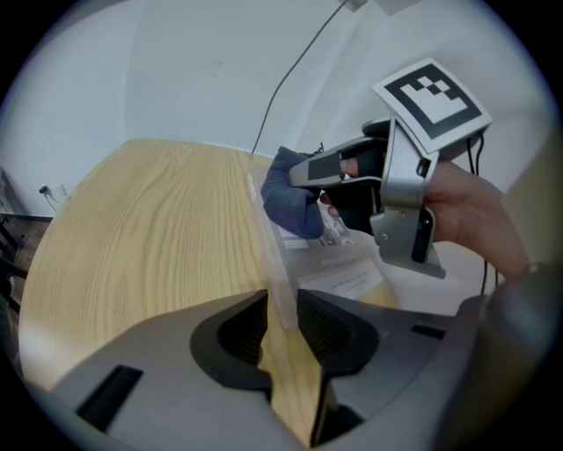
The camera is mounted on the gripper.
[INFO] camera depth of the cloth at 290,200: 13.6 cm.
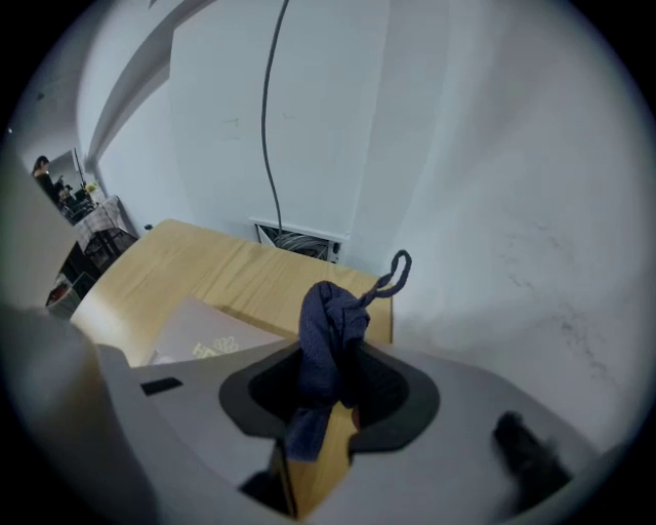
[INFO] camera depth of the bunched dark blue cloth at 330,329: 10.0 cm.
